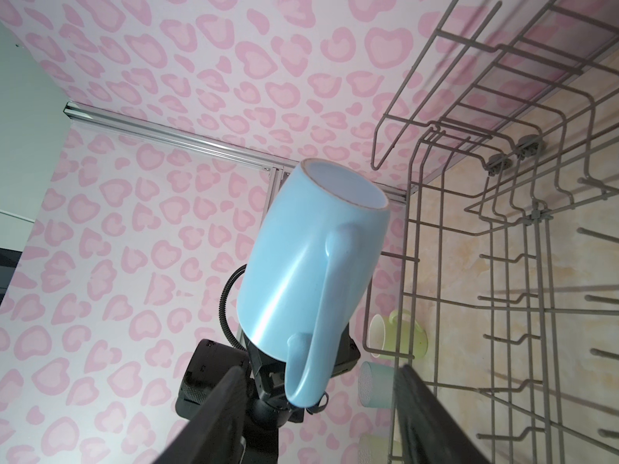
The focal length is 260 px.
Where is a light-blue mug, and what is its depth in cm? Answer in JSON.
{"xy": [323, 231], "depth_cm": 12.8}
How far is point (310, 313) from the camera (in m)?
0.145
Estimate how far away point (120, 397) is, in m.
0.594
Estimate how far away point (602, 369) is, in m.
0.266
